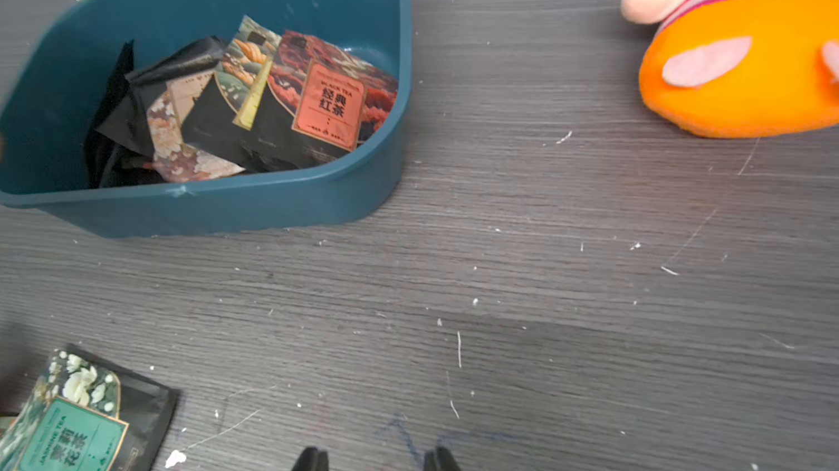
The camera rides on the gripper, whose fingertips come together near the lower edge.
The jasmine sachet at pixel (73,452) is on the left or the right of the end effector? left
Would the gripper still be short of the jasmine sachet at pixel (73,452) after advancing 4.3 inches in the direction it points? nope
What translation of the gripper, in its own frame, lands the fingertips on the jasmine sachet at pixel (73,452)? left 6.5 inches, down 3.5 inches, forward 2.7 inches
